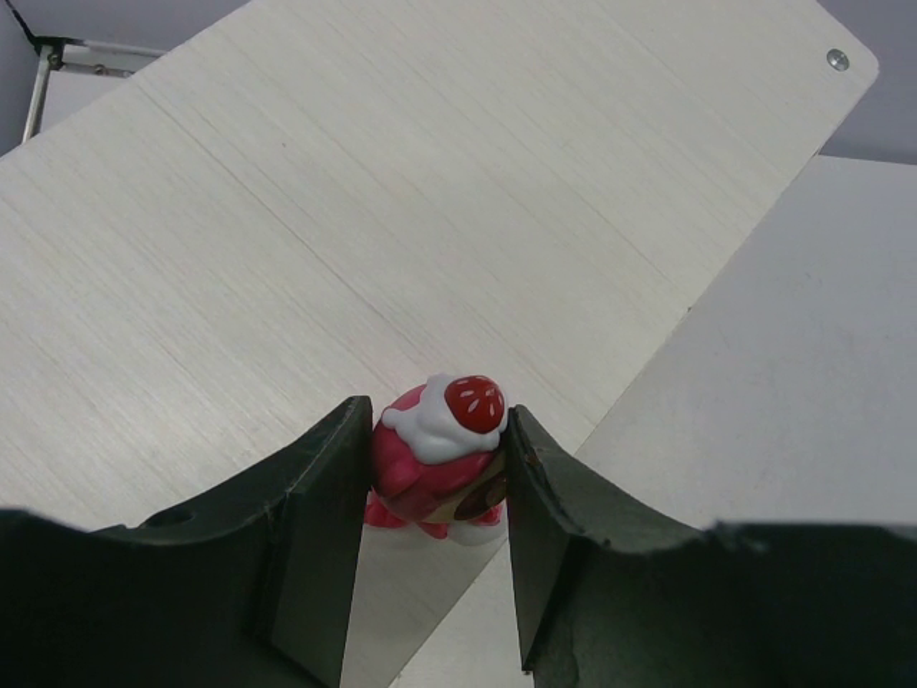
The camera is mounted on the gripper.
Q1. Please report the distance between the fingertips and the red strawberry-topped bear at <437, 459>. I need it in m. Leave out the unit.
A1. 0.025

